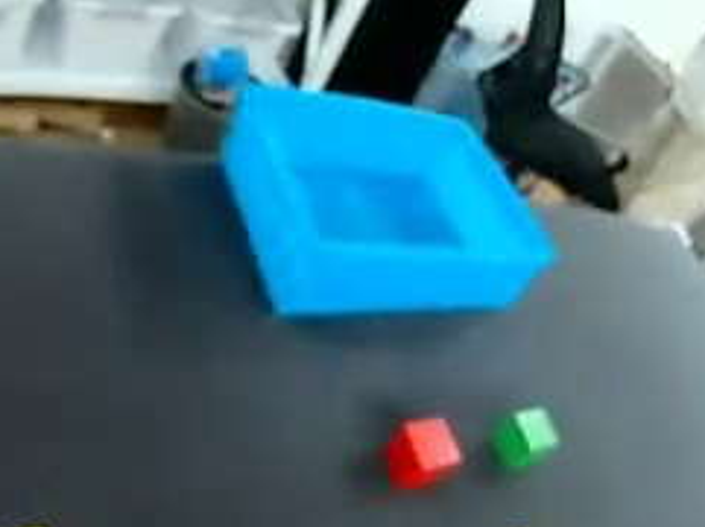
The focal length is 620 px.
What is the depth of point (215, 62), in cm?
141.2
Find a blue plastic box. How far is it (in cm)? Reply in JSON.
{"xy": [381, 206], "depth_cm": 52.0}
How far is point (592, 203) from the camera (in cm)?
160.8
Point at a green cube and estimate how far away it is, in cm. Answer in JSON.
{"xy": [525, 434], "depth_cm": 38.4}
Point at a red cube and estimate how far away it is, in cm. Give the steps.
Pixel: (419, 455)
Endpoints: (386, 464), (456, 441)
Apparent size = √((456 - 386)² + (464 - 441)²) = 74 px
Real size ≈ 4.4 cm
Depth = focal length × real size / apparent size = 620 × 4.4 / 74 = 36.9 cm
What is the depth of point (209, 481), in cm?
31.3
